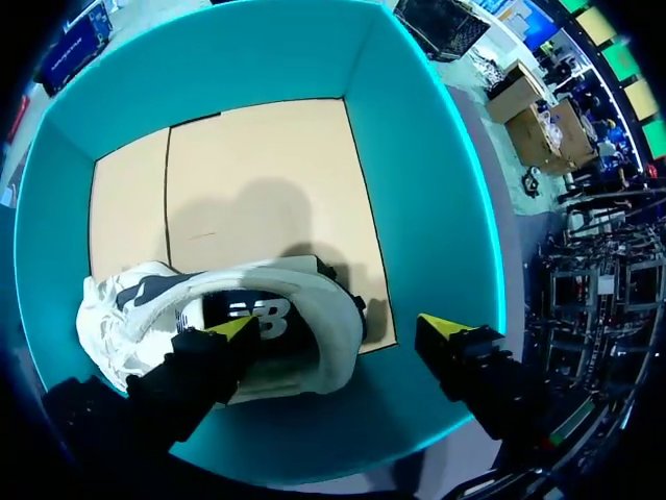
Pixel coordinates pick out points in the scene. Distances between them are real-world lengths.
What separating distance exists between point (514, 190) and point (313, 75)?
1915 millimetres

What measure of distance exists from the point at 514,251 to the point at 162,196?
19.18 inches

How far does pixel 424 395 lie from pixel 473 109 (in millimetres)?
440

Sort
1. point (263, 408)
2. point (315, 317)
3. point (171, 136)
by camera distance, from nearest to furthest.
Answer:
point (315, 317) → point (263, 408) → point (171, 136)

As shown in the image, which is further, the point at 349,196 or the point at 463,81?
the point at 463,81

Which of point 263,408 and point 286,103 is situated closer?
point 263,408

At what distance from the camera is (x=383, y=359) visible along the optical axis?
0.186 m

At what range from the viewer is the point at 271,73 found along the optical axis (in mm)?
156

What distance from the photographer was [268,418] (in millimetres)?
119

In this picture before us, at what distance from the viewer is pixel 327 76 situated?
0.580ft

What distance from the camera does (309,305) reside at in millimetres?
90

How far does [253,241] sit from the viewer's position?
19.3 cm

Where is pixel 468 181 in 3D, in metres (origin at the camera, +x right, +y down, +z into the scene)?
(0.067, -0.033, 0.091)

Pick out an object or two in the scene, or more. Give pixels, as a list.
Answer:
- shoe [137, 313]

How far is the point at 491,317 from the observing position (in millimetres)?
89

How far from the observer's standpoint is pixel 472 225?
0.096 meters

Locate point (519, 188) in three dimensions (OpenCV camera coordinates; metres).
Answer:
(1.602, -0.511, 1.337)

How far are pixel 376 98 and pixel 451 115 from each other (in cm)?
8.9
